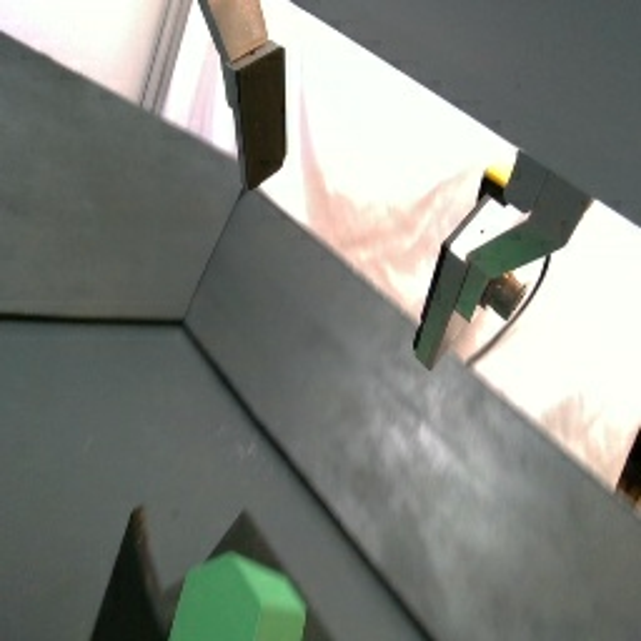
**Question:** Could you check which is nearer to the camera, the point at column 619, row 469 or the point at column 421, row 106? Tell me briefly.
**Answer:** Closer: the point at column 619, row 469

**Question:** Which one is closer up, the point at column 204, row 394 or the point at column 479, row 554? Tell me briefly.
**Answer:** The point at column 479, row 554 is nearer.

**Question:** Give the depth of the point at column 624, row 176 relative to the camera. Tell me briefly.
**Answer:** The point at column 624, row 176 sits about 0.062 meters away.

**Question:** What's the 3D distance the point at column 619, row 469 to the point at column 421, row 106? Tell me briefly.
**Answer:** roughly 0.430 meters

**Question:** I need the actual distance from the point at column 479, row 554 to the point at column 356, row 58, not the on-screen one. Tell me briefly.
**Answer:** Roughly 0.580 meters in a straight line.

